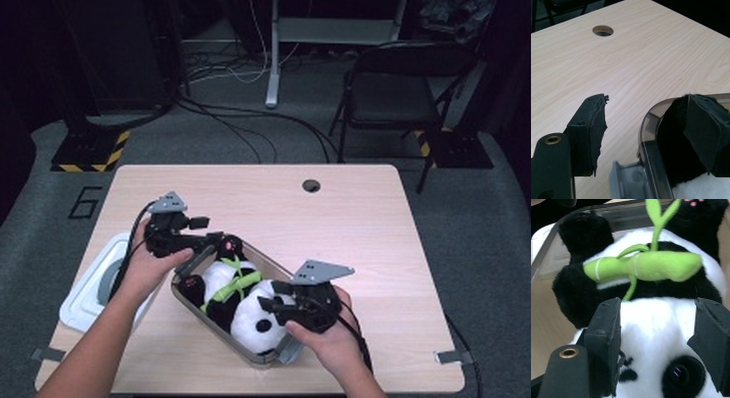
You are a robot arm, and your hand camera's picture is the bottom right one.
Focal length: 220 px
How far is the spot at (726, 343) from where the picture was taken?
7.0 cm
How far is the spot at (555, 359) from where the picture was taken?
6.6 cm
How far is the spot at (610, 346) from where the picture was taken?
7.5 cm
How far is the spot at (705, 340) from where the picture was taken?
8.5 cm
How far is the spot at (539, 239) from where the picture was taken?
45.0 cm
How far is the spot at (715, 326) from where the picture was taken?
7.8 cm
